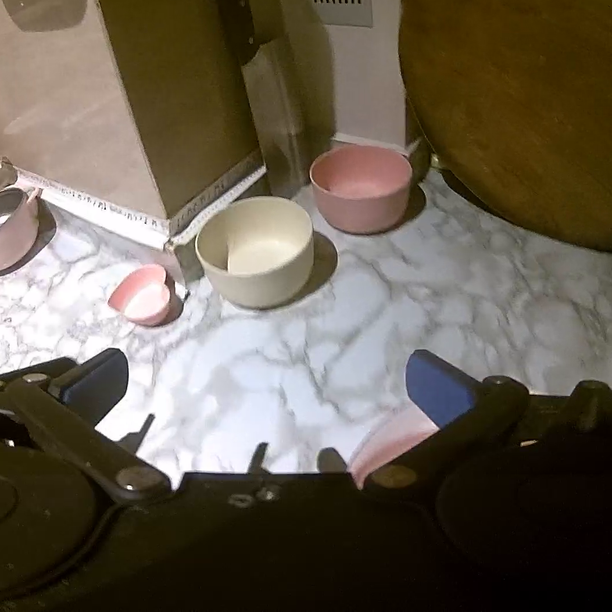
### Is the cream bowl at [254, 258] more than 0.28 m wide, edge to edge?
no

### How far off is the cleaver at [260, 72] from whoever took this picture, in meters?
Around 0.440 m.

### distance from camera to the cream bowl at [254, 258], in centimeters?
Approximately 47.6 cm.

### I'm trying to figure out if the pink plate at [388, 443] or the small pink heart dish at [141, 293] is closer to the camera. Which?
The pink plate is in front.

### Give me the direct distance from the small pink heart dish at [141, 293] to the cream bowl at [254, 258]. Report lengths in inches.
My estimate is 5.1 in.

